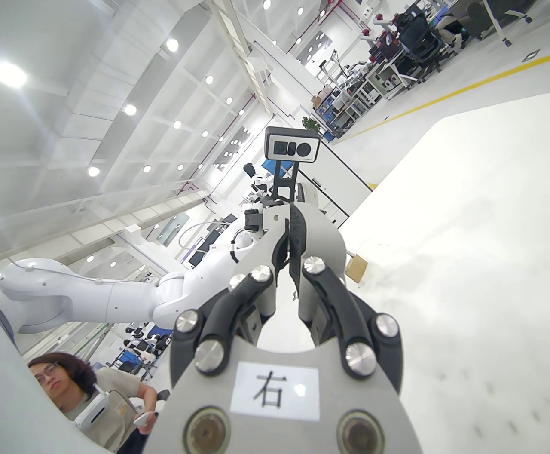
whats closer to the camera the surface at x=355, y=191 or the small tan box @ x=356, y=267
the small tan box @ x=356, y=267

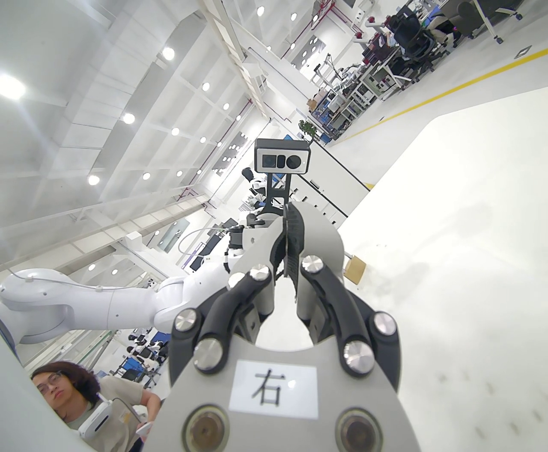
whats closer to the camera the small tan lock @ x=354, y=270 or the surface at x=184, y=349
the surface at x=184, y=349

